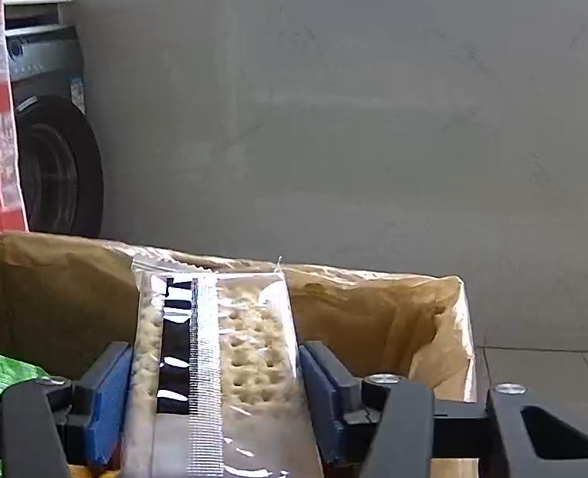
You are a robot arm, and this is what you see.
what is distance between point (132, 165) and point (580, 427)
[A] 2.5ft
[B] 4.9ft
[B] 4.9ft
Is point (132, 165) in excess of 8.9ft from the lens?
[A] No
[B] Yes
[A] No
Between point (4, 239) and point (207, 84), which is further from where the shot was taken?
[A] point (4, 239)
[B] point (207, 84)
[B] point (207, 84)
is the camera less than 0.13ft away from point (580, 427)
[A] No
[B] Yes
[A] No
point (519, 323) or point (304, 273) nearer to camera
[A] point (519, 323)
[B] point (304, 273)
[B] point (304, 273)
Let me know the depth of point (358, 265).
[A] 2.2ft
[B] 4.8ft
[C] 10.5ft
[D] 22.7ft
[B] 4.8ft
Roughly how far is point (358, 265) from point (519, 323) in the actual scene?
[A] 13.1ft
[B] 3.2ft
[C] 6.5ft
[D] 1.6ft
[D] 1.6ft
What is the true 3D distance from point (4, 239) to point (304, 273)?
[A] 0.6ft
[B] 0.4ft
[A] 0.6ft
